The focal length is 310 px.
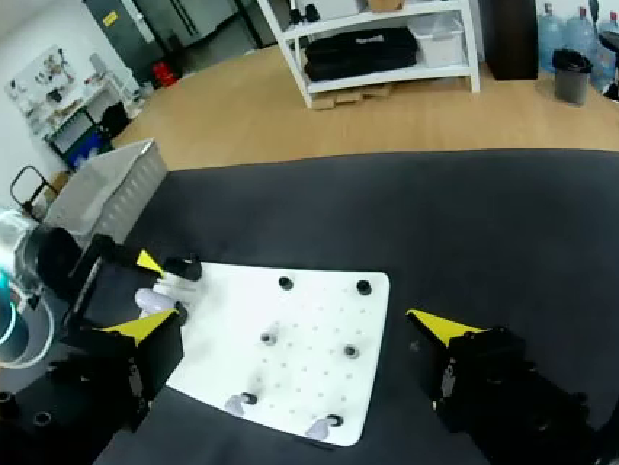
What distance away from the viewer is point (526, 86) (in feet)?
4.594

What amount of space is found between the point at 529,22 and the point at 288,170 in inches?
72.17

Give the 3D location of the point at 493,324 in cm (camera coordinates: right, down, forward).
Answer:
(15.3, 8.0, 21.7)

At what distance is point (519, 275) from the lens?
0.754ft

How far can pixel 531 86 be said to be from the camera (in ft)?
4.560

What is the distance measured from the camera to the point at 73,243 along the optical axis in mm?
289

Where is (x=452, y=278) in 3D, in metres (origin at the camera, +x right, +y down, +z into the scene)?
(0.130, 0.043, 0.257)

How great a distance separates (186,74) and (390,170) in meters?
4.704

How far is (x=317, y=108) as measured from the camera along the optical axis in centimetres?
197.2

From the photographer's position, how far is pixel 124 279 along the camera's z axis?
42.2 cm

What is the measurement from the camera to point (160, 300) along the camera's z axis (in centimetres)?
30.1

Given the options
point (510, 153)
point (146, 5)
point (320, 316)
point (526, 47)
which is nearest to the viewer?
point (320, 316)

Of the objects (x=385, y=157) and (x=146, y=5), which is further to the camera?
(x=146, y=5)

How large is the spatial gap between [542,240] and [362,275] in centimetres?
18.6

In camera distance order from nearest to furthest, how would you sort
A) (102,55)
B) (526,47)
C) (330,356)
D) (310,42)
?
1. (330,356)
2. (526,47)
3. (310,42)
4. (102,55)

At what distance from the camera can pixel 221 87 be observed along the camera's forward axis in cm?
296.4

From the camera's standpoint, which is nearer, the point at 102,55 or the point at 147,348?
the point at 147,348

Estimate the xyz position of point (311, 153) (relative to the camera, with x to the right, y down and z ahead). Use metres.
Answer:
(0.013, -0.447, 1.702)

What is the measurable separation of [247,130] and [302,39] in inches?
32.27

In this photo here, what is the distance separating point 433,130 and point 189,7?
3.618 m

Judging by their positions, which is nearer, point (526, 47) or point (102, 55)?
point (526, 47)

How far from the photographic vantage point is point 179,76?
3977mm

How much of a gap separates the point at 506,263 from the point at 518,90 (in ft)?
5.984
